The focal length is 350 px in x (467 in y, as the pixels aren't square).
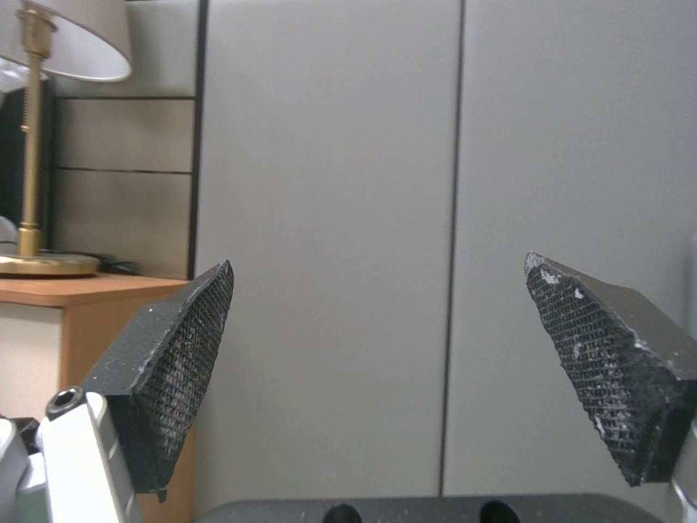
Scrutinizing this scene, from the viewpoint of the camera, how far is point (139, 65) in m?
0.746

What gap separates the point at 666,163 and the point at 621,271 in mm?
142

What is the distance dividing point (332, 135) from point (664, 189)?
544mm

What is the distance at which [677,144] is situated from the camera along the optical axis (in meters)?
0.546

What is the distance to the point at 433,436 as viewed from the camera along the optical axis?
0.632 m

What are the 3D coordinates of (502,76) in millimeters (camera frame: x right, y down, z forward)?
(260, -235, 597)

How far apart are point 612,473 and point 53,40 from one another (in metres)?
1.151

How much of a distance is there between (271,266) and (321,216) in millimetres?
123

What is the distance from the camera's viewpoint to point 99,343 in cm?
50.1

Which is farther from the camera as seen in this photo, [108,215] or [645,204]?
[108,215]

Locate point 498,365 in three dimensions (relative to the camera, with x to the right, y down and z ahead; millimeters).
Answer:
(256, 135, 604)

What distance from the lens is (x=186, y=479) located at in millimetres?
709

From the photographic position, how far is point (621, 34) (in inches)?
21.83

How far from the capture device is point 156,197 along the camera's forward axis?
74.7 centimetres

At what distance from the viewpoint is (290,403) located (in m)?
0.685

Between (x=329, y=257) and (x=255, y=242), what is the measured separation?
0.150m

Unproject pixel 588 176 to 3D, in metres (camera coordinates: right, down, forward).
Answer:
(0.387, -0.103, 0.566)

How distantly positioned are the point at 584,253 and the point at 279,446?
605 mm

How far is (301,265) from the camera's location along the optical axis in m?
0.674
